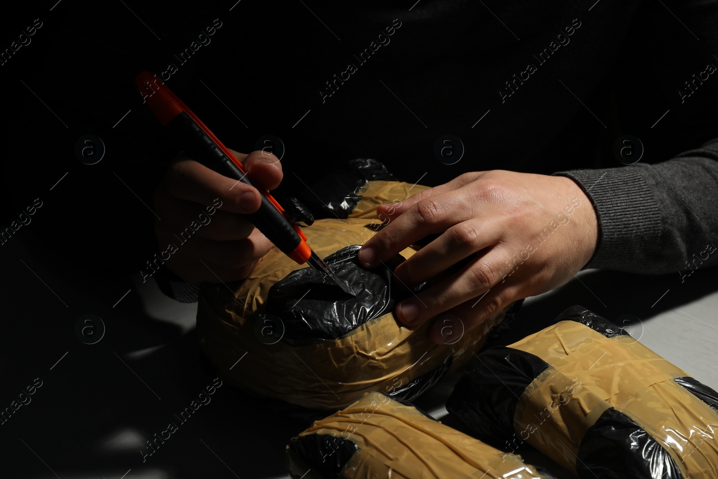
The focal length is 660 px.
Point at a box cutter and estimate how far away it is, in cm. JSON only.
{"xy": [228, 168], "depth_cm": 38.3}
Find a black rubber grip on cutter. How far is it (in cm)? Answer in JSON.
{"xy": [230, 170], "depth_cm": 38.3}
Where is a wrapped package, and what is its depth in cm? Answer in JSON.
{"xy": [326, 320], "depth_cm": 38.4}
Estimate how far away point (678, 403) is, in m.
0.335
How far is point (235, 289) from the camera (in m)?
0.413
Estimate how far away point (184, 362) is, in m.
0.457
